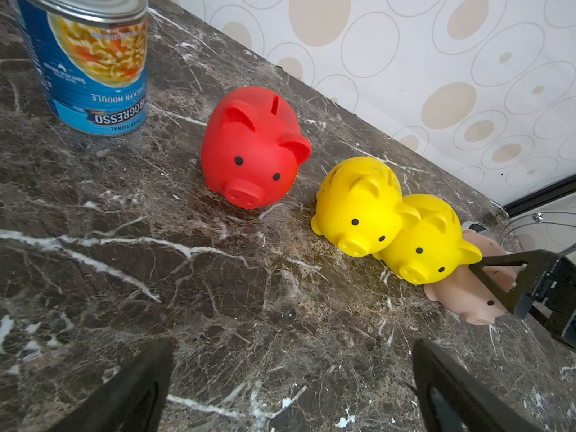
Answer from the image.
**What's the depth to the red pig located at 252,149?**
Maybe 208 mm.

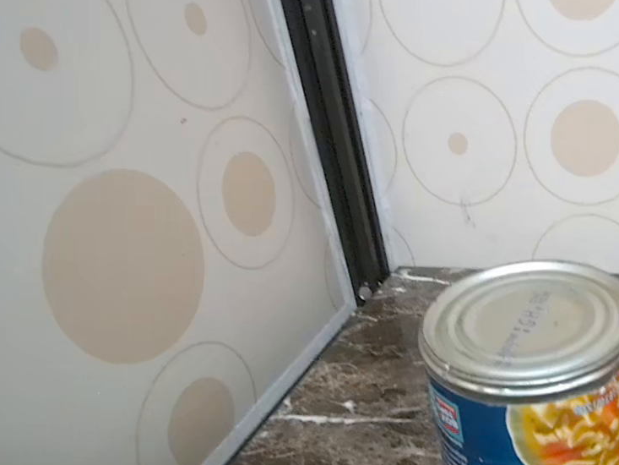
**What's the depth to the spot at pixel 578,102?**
Maybe 428 mm.

